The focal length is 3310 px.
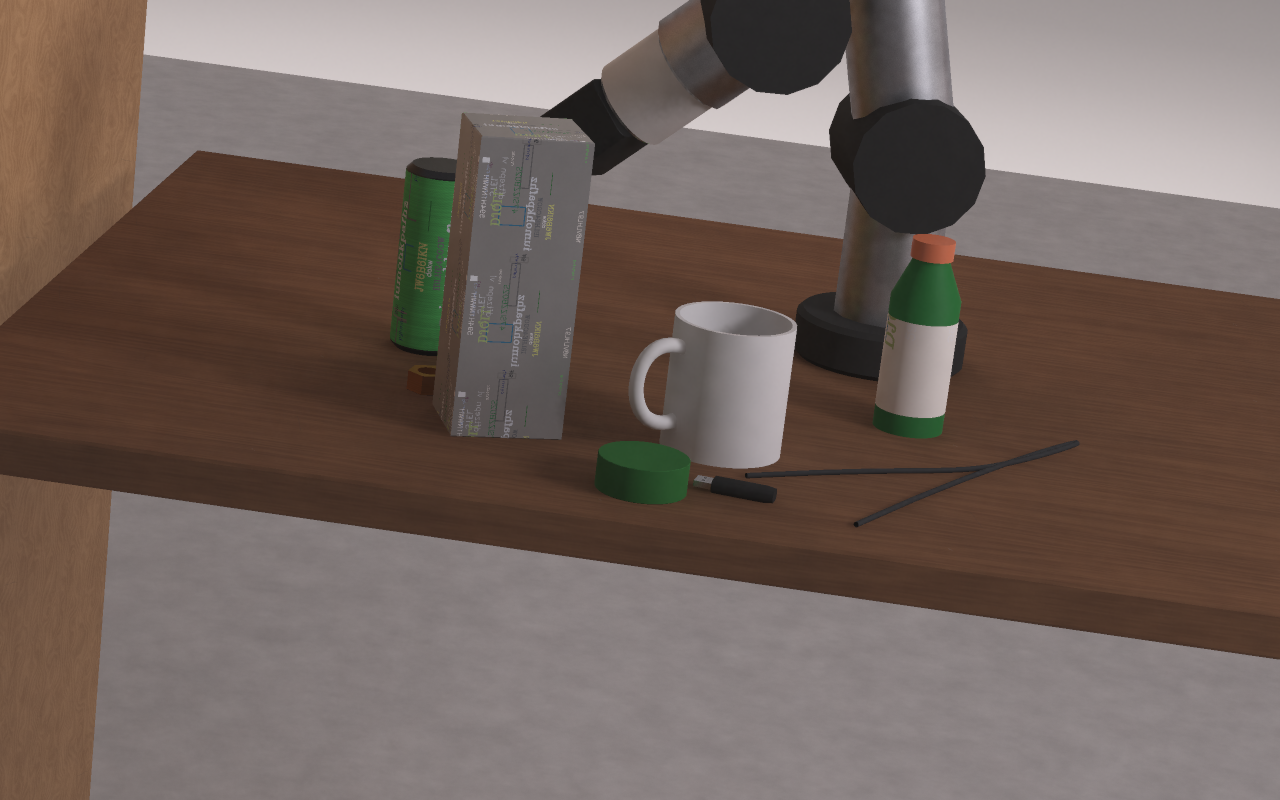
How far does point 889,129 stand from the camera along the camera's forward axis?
2.37m

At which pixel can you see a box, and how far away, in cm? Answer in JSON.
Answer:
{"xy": [512, 276], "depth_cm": 215.4}

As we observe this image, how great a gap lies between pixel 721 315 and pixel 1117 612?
14.15 inches

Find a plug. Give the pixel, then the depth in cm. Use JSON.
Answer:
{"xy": [737, 488], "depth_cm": 212.1}

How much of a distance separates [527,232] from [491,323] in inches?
2.55

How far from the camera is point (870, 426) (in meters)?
2.31

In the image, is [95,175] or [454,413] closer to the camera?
[454,413]

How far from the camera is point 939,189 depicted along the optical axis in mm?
2387

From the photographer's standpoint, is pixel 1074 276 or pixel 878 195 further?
pixel 1074 276

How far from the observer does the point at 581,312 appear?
2506mm

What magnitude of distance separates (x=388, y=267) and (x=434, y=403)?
0.35 m

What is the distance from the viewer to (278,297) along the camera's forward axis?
2.45 meters

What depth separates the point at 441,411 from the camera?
2.21m

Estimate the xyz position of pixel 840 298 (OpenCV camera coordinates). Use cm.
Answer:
(14.8, -7.5, 245.0)

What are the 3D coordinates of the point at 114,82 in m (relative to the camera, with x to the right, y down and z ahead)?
(-0.439, -0.265, 2.768)

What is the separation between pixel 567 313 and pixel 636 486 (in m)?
0.15

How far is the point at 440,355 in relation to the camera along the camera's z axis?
2.22 meters

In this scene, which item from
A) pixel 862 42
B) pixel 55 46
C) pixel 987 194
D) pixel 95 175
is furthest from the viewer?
pixel 987 194

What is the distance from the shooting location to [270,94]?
6714mm
